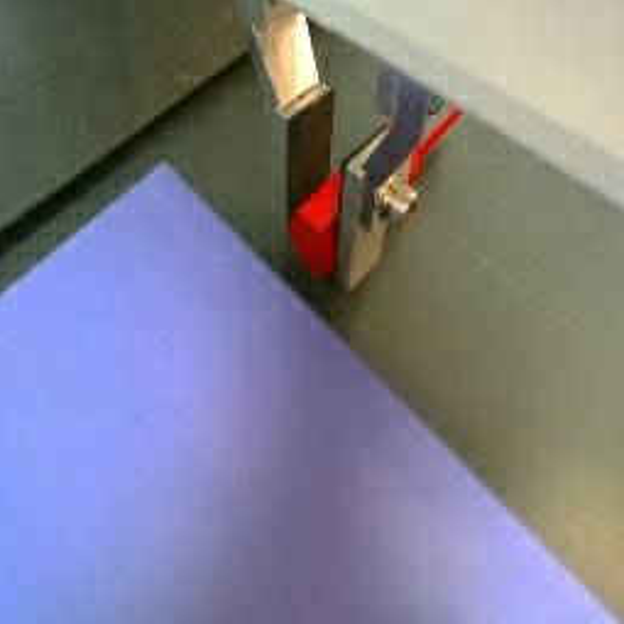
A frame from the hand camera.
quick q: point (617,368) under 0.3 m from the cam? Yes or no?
Yes
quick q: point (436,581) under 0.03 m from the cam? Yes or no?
No
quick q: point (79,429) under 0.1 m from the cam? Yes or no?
Yes
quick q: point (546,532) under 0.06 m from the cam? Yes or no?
No
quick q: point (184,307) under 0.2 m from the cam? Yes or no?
Yes
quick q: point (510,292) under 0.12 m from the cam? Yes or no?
No
